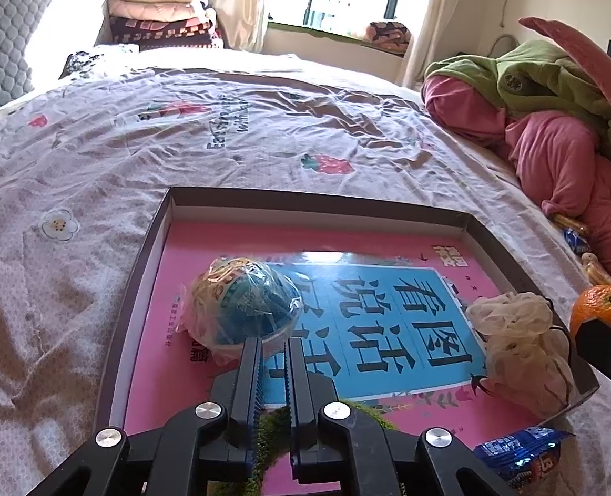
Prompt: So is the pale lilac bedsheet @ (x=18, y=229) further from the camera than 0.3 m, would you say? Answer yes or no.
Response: no

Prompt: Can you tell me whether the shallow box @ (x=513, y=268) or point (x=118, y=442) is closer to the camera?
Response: point (x=118, y=442)

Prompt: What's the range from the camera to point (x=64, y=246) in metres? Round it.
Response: 0.20 m

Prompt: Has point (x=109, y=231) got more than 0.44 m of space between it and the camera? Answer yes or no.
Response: no

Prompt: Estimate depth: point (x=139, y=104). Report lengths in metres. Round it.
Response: 0.47 m

